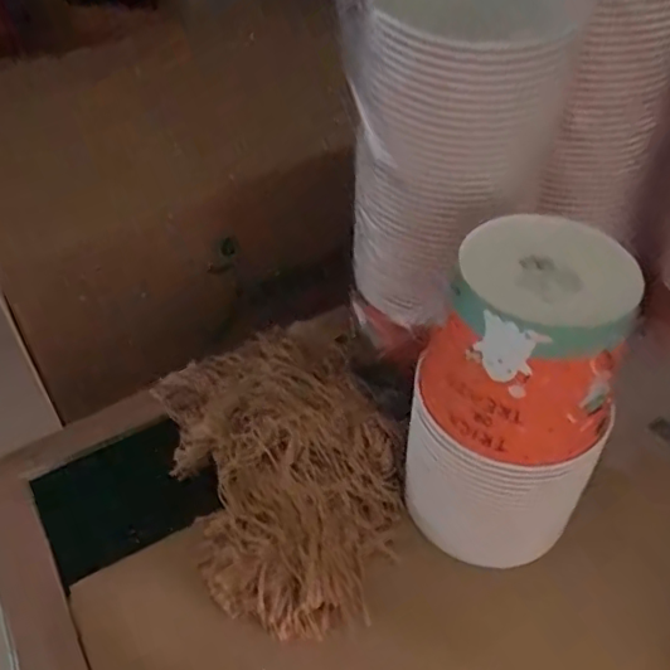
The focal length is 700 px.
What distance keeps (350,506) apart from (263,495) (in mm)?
81

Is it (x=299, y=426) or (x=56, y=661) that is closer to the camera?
(x=299, y=426)

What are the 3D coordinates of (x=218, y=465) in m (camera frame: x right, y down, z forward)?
(-0.110, 0.123, 0.664)

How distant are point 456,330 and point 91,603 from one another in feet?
1.369

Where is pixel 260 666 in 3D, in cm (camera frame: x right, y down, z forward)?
(-6.4, 28.2, 59.6)

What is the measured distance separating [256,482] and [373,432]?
0.120 meters

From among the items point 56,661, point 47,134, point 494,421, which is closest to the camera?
point 47,134

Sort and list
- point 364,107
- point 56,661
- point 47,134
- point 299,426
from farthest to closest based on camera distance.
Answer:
point 56,661 → point 299,426 → point 364,107 → point 47,134

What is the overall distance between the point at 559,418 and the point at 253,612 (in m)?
0.314

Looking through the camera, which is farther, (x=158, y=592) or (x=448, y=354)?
(x=158, y=592)

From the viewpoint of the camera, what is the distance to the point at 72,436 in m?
0.755

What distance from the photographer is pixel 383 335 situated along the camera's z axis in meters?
0.714

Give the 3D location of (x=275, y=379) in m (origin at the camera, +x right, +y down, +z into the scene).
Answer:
(-0.059, 0.044, 0.693)

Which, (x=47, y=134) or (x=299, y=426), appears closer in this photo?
(x=47, y=134)

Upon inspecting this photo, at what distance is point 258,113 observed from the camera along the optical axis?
55.8 cm

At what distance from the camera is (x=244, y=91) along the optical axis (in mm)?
511

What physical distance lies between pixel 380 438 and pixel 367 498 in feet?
0.188

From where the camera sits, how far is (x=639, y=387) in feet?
2.299

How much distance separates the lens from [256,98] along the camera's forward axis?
54.1cm

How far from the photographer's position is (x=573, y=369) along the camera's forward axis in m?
0.478

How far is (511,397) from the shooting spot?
1.620 feet

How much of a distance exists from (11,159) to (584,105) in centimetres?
43.6

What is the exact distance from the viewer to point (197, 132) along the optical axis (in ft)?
1.746
